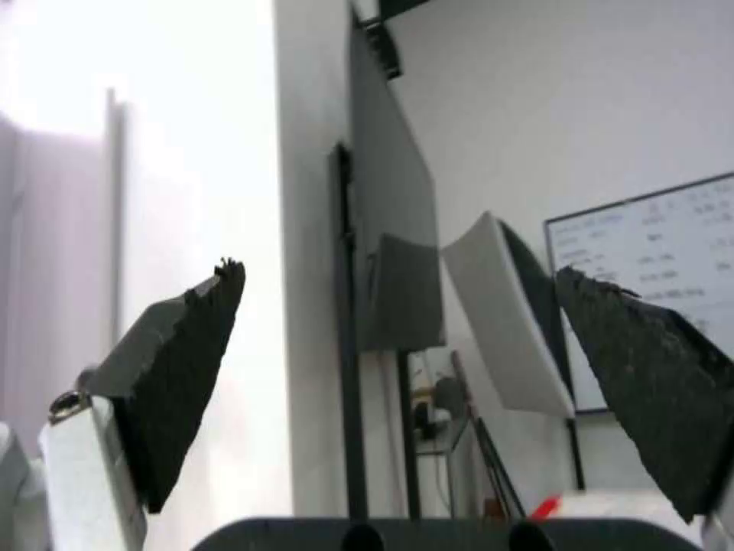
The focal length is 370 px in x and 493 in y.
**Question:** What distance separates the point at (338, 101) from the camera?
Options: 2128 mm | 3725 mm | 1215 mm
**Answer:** 1215 mm

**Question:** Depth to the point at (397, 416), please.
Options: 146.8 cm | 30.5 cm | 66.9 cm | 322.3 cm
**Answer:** 146.8 cm

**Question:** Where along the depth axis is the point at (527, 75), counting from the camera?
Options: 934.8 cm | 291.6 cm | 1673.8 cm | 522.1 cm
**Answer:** 291.6 cm

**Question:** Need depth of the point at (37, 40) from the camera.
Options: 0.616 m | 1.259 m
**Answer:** 1.259 m

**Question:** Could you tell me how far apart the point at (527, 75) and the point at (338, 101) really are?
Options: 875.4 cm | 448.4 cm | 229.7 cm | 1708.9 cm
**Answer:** 229.7 cm

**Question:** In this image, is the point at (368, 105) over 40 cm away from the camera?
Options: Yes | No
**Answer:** Yes

